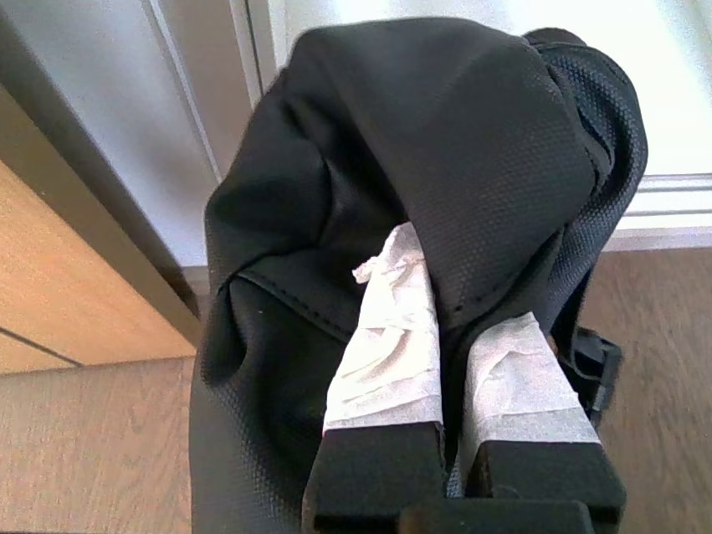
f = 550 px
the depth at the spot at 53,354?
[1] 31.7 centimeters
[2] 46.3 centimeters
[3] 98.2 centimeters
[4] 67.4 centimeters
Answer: 4
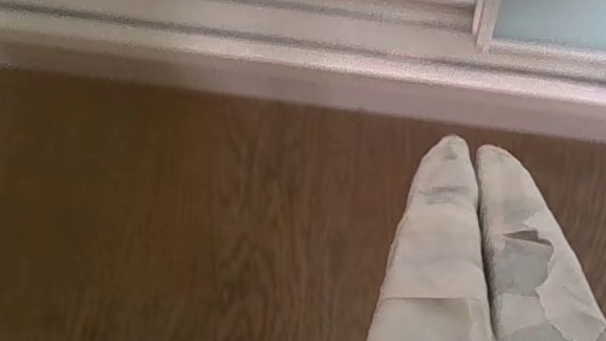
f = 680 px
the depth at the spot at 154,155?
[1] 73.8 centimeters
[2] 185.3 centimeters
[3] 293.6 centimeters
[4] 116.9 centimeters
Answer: 1
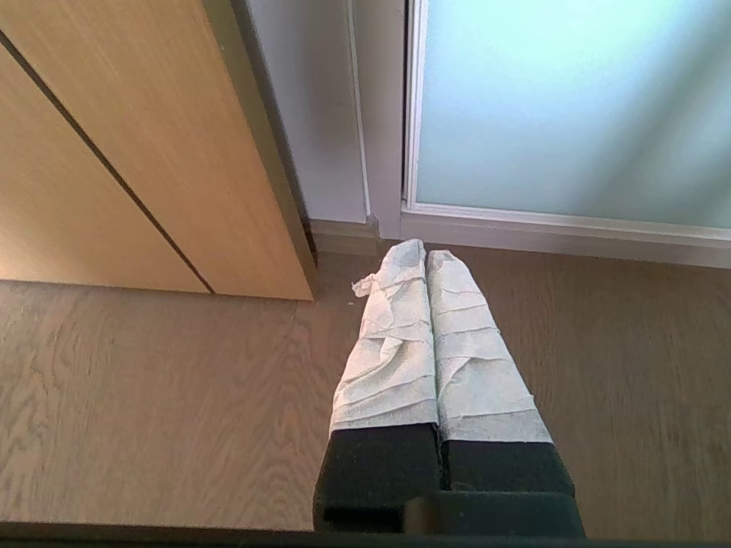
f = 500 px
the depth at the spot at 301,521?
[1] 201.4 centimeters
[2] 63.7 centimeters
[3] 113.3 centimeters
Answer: 2
